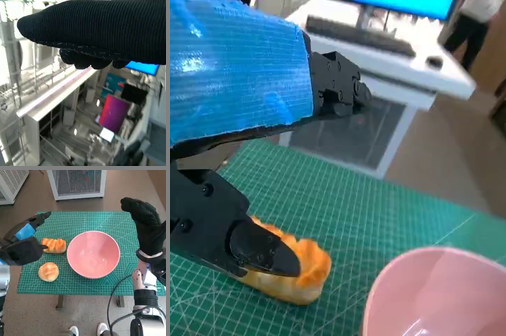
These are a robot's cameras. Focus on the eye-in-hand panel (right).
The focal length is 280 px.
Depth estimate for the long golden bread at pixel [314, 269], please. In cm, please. Approx. 25.4cm.
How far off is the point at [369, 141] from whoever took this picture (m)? Approx. 1.236m.
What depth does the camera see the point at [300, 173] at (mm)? Approx. 440mm.
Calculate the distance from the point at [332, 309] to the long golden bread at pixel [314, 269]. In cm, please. Approx. 6.1cm.
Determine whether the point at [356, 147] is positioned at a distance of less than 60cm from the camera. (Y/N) N.
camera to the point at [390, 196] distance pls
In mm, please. Approx. 460mm.
